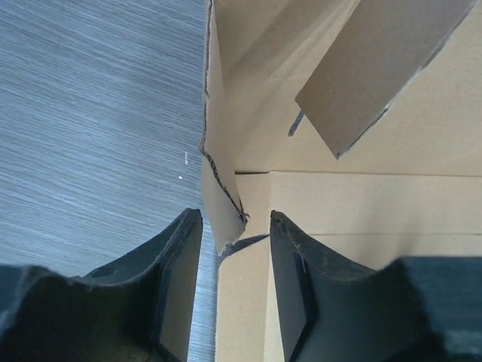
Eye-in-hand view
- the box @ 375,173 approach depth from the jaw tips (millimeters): 103
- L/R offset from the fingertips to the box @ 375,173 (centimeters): right: 13.1
